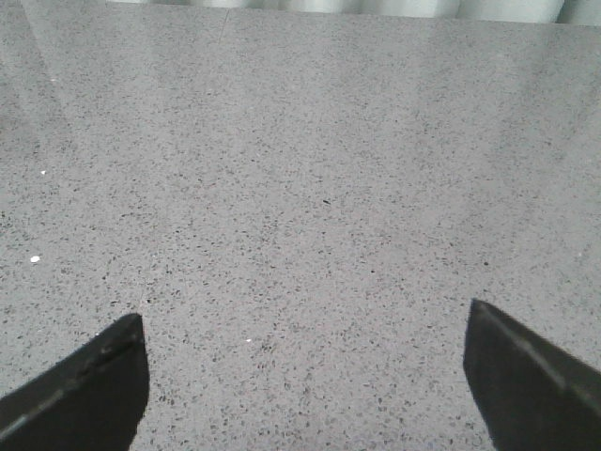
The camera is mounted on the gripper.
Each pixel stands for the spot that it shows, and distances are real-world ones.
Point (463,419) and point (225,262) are 175 millimetres apart.
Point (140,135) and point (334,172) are 178 millimetres apart.
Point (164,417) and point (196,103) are 301 millimetres apart.
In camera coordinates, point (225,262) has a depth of 322 millimetres.
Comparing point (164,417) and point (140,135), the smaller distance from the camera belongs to point (164,417).
